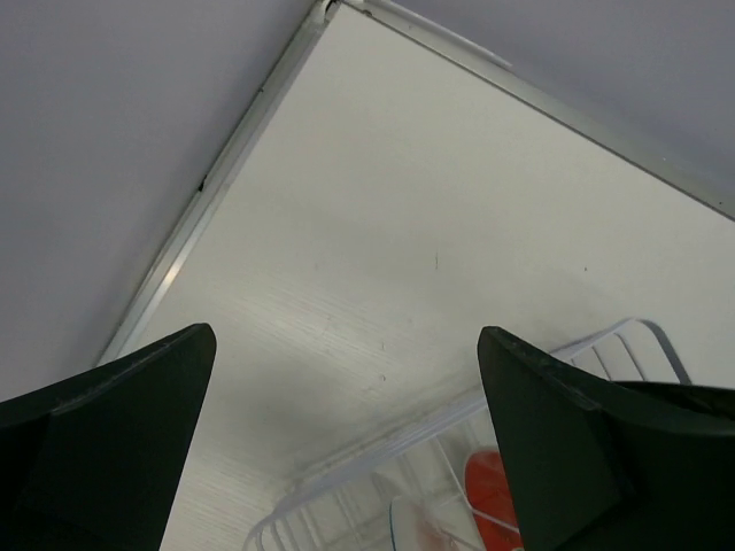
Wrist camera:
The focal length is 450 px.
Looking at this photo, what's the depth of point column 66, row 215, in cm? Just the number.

26.1

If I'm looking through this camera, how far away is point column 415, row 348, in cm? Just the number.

38.7

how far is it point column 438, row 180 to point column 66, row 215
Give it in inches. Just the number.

11.6

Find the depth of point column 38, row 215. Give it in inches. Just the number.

9.4

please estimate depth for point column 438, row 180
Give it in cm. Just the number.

41.7

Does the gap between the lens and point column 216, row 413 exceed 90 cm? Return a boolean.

false

